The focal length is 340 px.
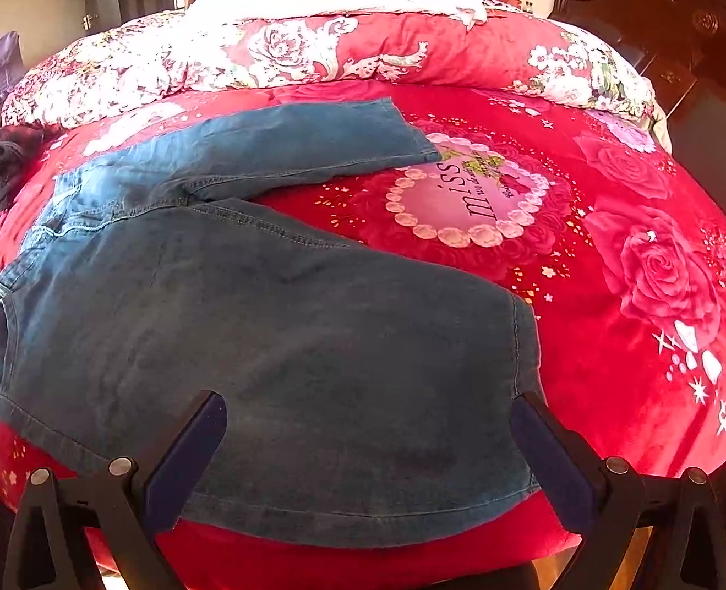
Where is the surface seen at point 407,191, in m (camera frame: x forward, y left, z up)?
(0.340, -0.046, 0.108)

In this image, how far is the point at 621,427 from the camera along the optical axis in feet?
0.593

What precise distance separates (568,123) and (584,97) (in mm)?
141

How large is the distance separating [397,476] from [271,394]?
0.082 meters

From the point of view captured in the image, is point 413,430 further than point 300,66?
No

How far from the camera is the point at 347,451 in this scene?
0.535 ft

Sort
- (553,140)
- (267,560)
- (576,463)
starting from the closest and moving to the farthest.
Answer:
(576,463)
(267,560)
(553,140)

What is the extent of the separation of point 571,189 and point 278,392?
0.425 m

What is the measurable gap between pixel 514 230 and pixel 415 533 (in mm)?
277

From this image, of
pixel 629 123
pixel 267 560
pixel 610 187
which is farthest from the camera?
pixel 629 123

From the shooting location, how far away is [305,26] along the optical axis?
1.603ft

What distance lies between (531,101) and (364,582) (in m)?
0.843

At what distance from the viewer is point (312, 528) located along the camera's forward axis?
141 millimetres

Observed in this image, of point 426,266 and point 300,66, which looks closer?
point 426,266

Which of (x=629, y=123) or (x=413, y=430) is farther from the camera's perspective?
(x=629, y=123)

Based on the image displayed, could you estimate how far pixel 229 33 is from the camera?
1.587 ft

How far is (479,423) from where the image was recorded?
16.7 centimetres

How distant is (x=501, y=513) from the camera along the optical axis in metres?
0.137

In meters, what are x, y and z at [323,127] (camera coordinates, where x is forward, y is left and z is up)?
(0.398, 0.052, 0.216)

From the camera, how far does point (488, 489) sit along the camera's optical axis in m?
0.145

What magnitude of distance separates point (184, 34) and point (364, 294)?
2.297ft

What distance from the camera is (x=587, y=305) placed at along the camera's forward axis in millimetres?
250

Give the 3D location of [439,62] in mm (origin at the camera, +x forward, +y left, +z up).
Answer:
(527, -145, 446)
